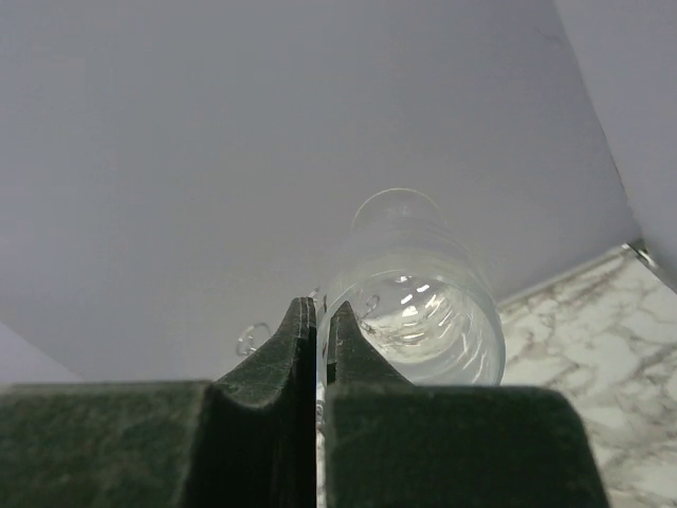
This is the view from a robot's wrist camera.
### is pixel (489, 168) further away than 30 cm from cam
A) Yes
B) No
A

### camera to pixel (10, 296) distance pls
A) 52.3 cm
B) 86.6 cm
B

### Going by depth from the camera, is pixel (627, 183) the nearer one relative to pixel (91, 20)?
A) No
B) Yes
A

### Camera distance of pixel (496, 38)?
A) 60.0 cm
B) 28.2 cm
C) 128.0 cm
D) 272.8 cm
A

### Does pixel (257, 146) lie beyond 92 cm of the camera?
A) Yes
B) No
B

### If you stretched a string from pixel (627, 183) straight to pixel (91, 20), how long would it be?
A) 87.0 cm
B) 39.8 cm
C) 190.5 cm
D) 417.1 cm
A

